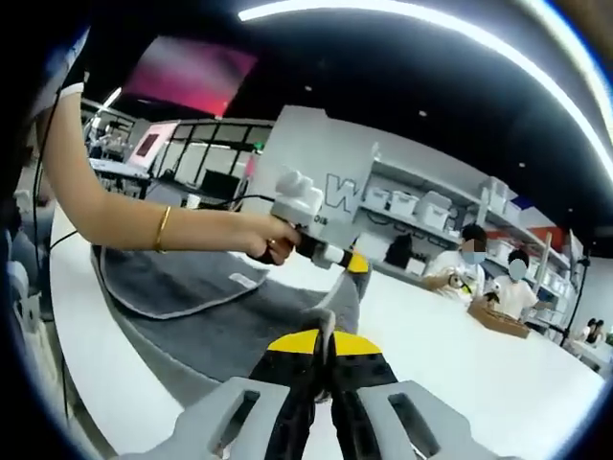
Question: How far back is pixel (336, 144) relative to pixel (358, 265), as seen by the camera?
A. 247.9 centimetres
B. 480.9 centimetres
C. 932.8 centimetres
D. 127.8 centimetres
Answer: A.

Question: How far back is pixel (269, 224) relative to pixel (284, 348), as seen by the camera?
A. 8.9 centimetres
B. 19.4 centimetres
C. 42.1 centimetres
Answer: B.

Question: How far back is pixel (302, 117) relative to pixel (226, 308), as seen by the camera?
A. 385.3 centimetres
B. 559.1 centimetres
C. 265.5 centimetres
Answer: C.

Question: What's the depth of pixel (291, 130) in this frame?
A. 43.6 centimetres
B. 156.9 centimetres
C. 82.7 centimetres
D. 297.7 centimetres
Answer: D.

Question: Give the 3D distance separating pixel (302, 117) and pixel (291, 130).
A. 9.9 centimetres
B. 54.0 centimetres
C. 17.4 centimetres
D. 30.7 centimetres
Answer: D.

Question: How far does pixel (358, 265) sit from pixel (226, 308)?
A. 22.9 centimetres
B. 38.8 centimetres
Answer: A.

